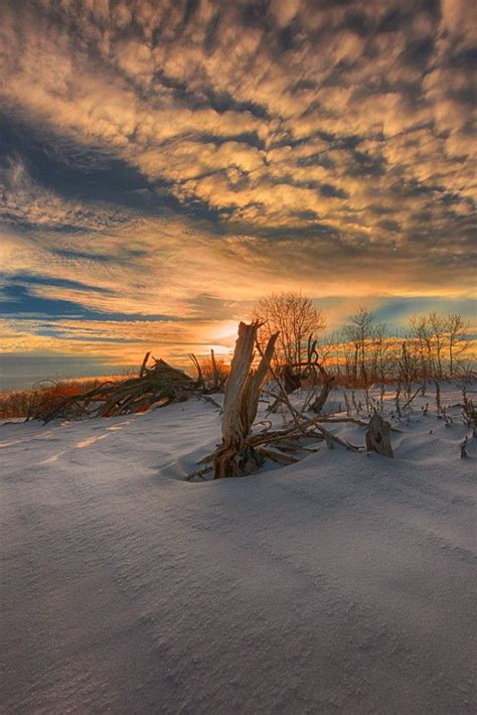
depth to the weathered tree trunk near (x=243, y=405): 3.70 m
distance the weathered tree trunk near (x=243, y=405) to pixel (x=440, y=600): 1.99 m
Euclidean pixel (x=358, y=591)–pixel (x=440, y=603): 0.31 m
